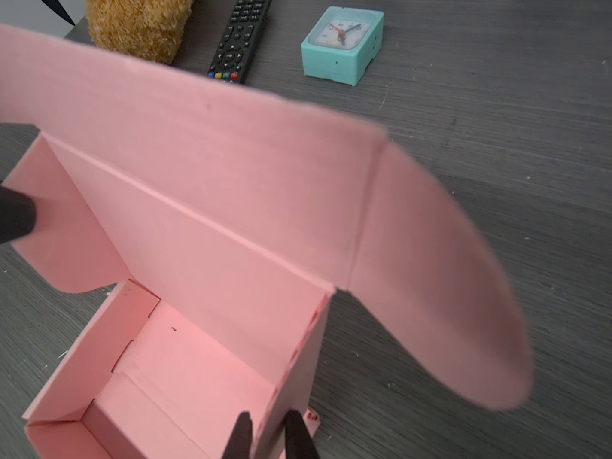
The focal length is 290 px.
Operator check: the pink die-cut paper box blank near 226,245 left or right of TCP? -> Left.
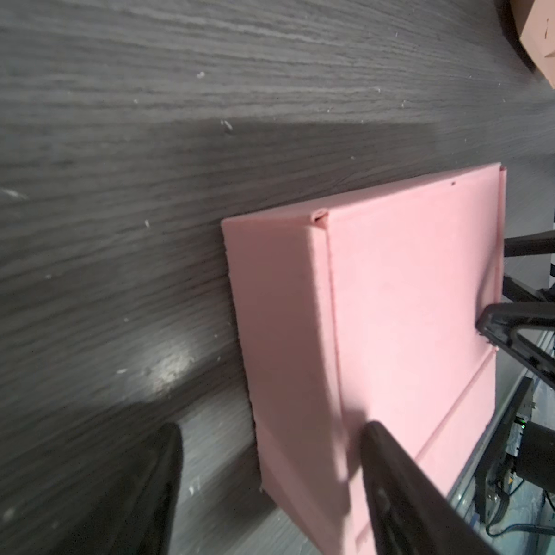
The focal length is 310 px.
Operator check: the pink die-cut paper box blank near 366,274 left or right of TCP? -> Right.
